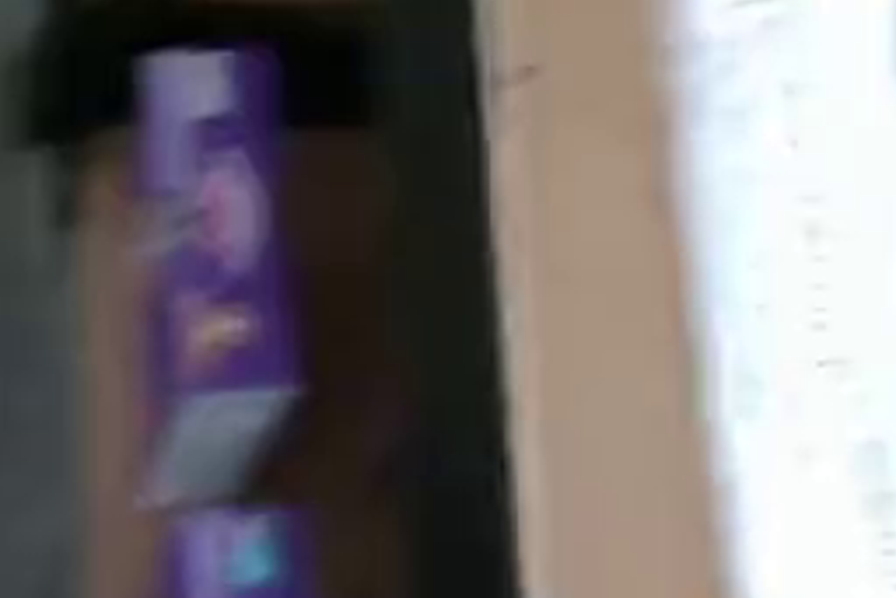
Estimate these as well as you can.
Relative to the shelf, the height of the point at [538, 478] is 0 millimeters.
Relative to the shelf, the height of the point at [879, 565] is 51 millimeters.
